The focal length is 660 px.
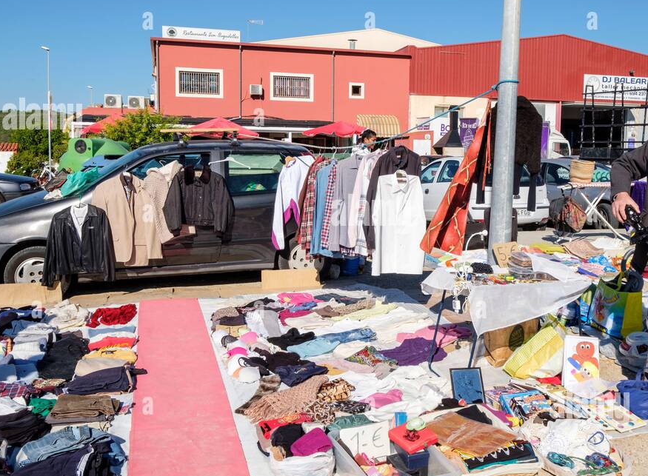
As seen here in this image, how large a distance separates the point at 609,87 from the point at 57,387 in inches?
1262

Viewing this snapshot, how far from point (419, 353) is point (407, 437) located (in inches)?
78.8

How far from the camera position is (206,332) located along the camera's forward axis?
7.31 m

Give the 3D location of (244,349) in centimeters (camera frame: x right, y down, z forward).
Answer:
(-75, 106, 633)

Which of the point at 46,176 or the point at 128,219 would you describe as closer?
the point at 128,219

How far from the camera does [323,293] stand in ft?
28.3

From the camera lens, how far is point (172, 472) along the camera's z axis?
4.29m

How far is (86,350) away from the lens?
21.7 feet

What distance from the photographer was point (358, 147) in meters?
7.62

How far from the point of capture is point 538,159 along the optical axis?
6471 millimetres

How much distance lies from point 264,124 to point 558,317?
22.7m

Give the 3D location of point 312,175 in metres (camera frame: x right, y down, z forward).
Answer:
(-0.13, -0.76, 8.11)

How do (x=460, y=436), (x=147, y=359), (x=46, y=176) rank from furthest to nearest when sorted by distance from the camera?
(x=46, y=176) → (x=147, y=359) → (x=460, y=436)

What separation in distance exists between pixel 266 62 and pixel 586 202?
1884 cm

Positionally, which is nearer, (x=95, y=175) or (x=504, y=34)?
(x=504, y=34)

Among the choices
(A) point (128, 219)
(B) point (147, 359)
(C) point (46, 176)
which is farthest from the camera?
(C) point (46, 176)

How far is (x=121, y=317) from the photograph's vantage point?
7546mm

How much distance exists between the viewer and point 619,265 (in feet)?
28.0

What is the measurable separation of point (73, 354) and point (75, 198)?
2.60m

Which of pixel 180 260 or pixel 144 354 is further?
pixel 180 260

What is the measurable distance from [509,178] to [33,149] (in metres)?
30.6

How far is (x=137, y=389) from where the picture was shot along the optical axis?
568 cm

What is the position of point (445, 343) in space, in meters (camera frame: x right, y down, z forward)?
(1.21, 1.04, 6.48)
